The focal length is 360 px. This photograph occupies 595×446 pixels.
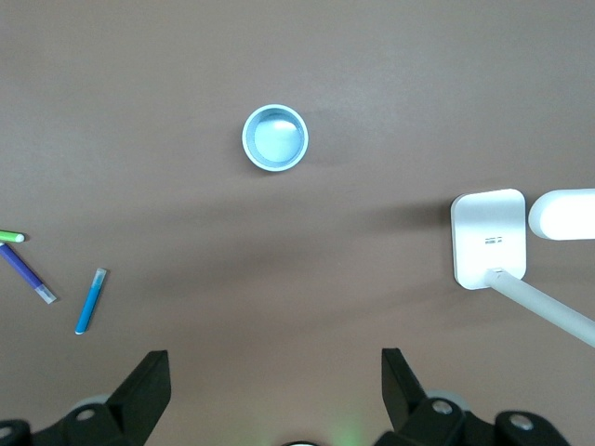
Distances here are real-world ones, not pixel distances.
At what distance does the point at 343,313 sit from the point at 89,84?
572 millimetres

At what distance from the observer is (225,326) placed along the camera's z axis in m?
0.66

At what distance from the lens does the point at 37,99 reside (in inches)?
22.67

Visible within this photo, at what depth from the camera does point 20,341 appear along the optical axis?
2.177 ft

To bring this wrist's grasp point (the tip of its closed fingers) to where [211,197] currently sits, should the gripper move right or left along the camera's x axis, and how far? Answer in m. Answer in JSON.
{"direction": "left", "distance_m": 0.138}

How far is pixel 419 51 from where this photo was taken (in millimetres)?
558

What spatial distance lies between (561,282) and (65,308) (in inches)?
35.19

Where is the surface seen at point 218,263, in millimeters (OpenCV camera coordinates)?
(-143, 68, 631)

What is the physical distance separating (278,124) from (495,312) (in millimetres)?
510

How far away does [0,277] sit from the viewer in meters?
0.64

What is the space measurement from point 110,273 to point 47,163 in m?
0.21

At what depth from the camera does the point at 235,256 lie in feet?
2.06

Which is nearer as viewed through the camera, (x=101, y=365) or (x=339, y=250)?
(x=339, y=250)

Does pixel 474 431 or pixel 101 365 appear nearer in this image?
pixel 474 431

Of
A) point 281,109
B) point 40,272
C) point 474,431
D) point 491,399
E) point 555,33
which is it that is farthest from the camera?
point 491,399

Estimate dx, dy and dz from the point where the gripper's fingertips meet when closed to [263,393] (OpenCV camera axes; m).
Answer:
(-0.058, 0.264, 0.521)

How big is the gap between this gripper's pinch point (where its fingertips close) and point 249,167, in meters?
0.47

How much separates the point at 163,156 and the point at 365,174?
337 millimetres

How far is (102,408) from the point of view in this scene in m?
0.11

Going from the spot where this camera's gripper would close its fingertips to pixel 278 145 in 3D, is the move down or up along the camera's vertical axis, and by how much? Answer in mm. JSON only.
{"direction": "up", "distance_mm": 188}

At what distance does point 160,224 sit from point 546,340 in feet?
2.39

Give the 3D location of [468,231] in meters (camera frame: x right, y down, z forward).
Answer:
(0.282, 0.012, 0.601)

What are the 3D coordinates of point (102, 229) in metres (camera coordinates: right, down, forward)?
(-0.341, 0.010, 0.619)

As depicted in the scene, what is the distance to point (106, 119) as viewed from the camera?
1.907 ft

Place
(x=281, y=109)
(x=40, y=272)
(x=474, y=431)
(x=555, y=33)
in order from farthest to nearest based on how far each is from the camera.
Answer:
(x=40, y=272) → (x=555, y=33) → (x=281, y=109) → (x=474, y=431)

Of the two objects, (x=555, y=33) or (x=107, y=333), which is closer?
(x=555, y=33)

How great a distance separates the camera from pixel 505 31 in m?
0.55
